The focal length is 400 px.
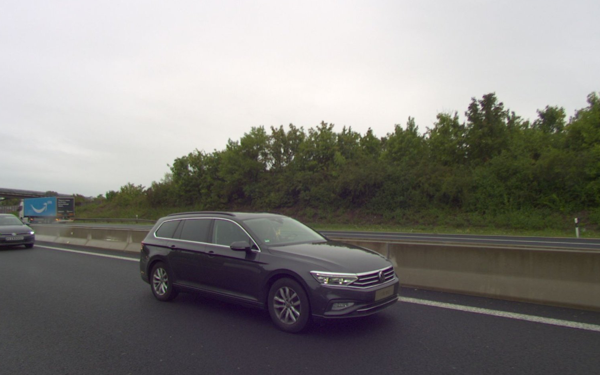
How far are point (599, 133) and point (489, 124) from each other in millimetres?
7023

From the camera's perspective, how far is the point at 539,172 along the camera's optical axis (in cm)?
2739

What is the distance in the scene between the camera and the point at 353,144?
4157cm

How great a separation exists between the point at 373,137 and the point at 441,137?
24.1 feet

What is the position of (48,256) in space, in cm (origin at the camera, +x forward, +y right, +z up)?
(1357, -877, -233)

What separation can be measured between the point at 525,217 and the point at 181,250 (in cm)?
2673

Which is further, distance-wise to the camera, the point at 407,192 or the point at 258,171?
the point at 258,171

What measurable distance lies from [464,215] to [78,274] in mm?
27039

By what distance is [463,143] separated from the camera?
3501 cm

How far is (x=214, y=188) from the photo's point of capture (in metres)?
48.8

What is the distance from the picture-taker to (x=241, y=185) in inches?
1888

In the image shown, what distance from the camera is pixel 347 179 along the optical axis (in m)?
36.6

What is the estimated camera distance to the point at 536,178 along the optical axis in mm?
28107

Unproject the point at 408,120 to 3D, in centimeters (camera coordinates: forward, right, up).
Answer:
(3760, 1008, 602)

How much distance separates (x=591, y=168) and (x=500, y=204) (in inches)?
223

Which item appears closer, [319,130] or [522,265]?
[522,265]

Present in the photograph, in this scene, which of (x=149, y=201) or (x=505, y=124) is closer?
(x=505, y=124)

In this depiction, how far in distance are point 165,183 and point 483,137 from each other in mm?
44984

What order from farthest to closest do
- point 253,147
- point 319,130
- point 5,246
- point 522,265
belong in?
point 253,147, point 319,130, point 5,246, point 522,265

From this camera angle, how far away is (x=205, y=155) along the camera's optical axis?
54861 millimetres

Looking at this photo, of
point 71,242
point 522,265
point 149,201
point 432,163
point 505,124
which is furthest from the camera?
point 149,201

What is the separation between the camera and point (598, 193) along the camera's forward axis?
2541cm

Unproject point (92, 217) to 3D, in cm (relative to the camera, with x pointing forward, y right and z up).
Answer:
(6841, -3629, -503)
